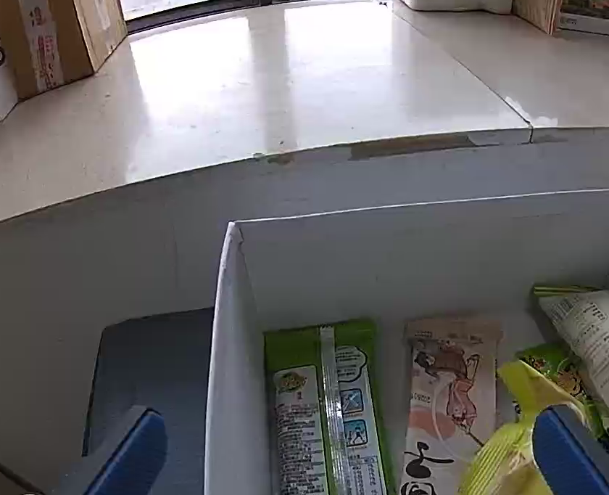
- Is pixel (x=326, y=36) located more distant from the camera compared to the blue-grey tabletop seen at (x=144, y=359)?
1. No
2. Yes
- 2
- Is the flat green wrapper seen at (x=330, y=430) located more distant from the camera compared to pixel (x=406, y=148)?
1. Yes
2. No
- 2
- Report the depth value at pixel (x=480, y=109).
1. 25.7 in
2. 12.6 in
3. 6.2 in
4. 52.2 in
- 2
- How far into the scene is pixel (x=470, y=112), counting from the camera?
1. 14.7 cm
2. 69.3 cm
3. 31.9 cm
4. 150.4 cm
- 3
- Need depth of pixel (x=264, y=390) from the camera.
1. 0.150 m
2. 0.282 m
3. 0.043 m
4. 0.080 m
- 2
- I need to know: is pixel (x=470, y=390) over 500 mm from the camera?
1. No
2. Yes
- 1
